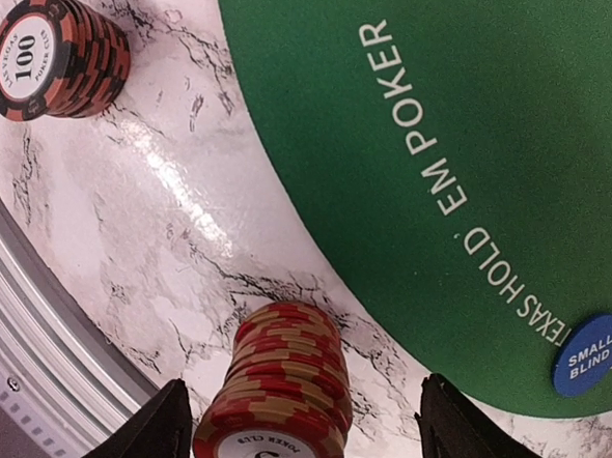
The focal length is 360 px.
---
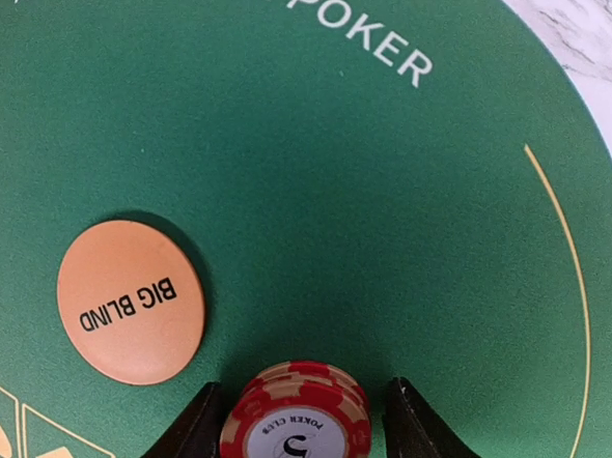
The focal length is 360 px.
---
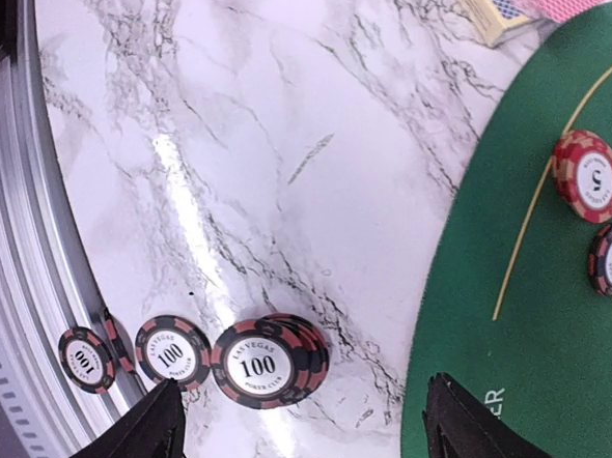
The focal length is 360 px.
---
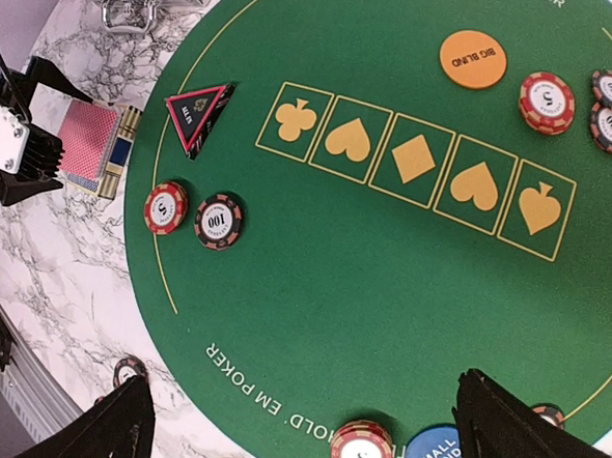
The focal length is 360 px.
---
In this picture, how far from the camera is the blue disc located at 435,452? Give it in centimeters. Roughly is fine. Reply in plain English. The estimated depth of the blue disc located at 435,452 from the camera is 19 cm.
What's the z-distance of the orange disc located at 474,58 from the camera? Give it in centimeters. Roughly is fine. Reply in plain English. The depth of the orange disc located at 474,58 is 21 cm.
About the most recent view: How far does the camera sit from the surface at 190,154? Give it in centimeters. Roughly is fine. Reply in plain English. From where the picture was taken, the surface at 190,154 is about 27 cm away.
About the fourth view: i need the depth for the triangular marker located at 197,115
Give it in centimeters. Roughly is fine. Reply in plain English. The camera is separated from the triangular marker located at 197,115 by 27 cm.
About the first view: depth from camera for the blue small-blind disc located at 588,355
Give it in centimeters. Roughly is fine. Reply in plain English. The camera depth at the blue small-blind disc located at 588,355 is 13 cm.
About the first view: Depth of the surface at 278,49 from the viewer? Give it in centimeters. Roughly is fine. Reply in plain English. The surface at 278,49 appears at a camera distance of 11 cm.
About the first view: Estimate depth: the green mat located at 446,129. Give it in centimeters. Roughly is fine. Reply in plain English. In camera coordinates, the green mat located at 446,129 has a depth of 11 cm.
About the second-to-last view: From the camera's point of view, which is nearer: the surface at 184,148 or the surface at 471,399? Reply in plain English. Of the two, the surface at 184,148 and the surface at 471,399, the one nearest the camera is the surface at 471,399.
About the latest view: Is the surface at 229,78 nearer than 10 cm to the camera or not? no
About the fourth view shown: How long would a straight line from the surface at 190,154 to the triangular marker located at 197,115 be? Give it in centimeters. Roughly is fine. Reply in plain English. As the crow flies, the surface at 190,154 to the triangular marker located at 197,115 is 3 cm.
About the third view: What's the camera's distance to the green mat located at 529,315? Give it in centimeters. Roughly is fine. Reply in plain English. The range from the camera to the green mat located at 529,315 is 15 cm.
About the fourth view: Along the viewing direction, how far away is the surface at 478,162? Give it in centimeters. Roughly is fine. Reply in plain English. The distance between the camera and the surface at 478,162 comes out to 21 cm.
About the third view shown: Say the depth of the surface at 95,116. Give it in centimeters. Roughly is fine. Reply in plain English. From where the picture was taken, the surface at 95,116 is about 15 cm away.
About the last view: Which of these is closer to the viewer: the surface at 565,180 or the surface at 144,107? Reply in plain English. From the camera's viewpoint, the closer of the surface at 565,180 and the surface at 144,107 is the surface at 565,180.
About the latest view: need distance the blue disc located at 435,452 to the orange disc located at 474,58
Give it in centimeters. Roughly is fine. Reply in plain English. The distance of the blue disc located at 435,452 from the orange disc located at 474,58 is about 27 cm.
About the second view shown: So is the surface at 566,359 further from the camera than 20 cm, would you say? no
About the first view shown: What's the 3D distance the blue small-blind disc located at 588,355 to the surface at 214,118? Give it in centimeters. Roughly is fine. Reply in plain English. The actual distance between the blue small-blind disc located at 588,355 and the surface at 214,118 is close to 20 cm.
